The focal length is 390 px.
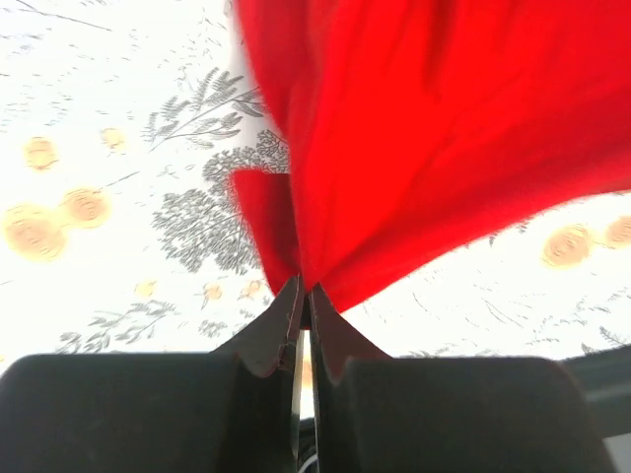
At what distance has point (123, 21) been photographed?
0.197 metres

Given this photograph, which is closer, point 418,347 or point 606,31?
point 606,31

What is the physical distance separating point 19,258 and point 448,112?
0.287m

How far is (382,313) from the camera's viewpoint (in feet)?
0.961

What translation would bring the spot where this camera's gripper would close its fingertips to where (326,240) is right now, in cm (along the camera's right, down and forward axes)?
(1.2, -1.8, 6.5)

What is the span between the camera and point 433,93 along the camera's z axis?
0.212 meters

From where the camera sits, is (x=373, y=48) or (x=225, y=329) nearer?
(x=373, y=48)

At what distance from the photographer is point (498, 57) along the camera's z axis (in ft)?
0.685

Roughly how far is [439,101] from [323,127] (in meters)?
0.068

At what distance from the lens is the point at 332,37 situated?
19.3 centimetres

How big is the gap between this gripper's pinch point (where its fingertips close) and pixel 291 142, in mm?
94

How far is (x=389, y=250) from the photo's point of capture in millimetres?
228

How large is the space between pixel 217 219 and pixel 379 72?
13.1 centimetres

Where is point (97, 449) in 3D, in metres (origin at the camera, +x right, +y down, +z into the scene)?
(-0.016, 0.016, 0.029)

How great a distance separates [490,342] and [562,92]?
0.193m

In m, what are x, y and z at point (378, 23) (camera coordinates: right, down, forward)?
(0.036, -0.110, 0.194)

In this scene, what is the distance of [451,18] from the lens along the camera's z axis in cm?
19.8

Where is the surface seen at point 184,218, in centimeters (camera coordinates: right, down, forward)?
(-7.9, -1.4, 24.8)

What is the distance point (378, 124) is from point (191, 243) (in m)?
0.141

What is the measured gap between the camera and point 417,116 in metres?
0.215

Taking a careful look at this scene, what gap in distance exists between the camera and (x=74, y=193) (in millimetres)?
237

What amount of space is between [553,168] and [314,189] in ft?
0.474

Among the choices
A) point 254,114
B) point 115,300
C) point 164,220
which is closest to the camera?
point 254,114

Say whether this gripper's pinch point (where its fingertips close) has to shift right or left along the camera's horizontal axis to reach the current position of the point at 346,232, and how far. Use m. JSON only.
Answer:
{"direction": "right", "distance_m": 0.023}

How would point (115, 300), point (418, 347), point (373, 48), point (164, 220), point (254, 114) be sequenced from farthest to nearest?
point (418, 347) → point (115, 300) → point (164, 220) → point (254, 114) → point (373, 48)

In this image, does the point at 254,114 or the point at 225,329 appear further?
the point at 225,329

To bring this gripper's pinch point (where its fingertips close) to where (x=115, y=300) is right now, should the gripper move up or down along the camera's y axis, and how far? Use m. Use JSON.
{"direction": "down", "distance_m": 0.025}
